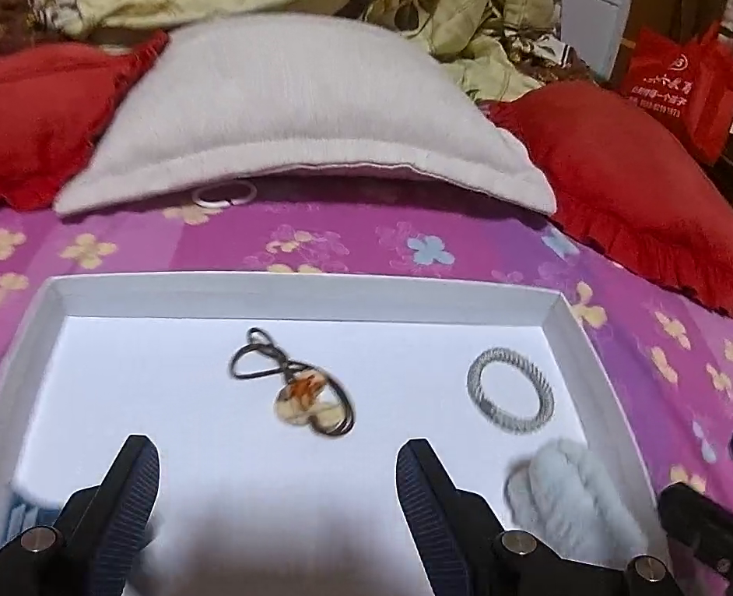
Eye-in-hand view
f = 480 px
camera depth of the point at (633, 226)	43.6 cm
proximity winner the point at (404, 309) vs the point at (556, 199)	the point at (404, 309)
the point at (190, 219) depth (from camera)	35.9 cm
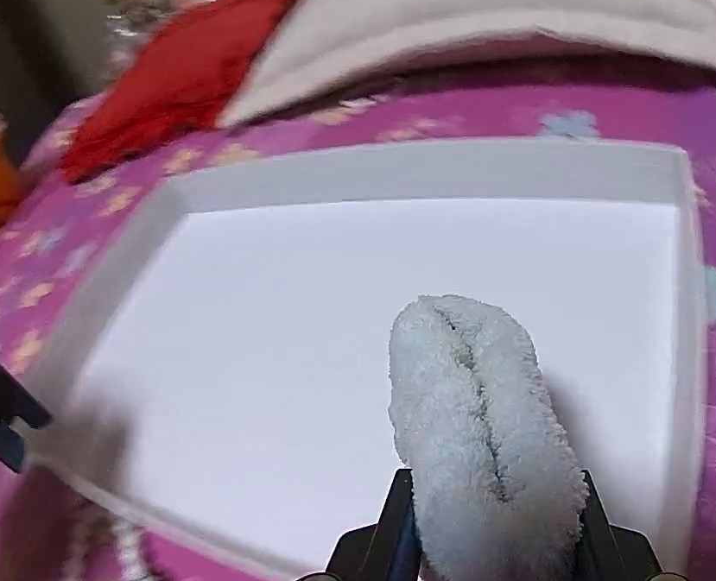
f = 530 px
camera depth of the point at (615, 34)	28.4 cm
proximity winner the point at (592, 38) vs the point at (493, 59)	the point at (592, 38)
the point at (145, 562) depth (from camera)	19.7 cm
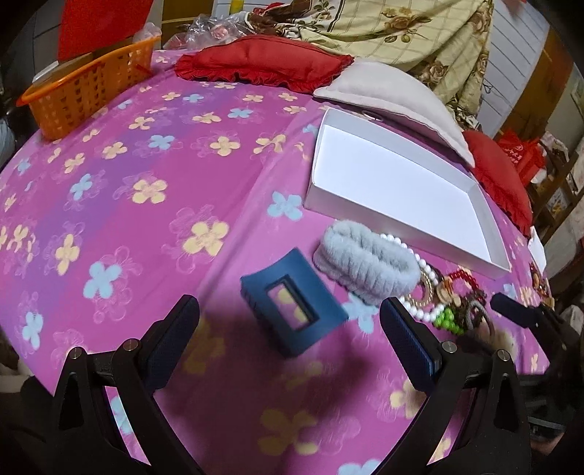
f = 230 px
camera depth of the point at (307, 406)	12.8 cm
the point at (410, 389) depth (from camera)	14.3 cm
